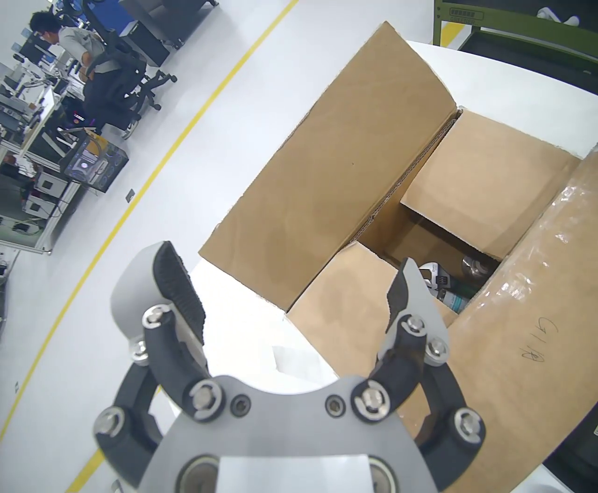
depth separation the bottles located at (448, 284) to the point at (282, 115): 1.145 m
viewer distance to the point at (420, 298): 0.095 m
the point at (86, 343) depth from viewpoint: 1.725 m
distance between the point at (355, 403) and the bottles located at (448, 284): 0.336 m
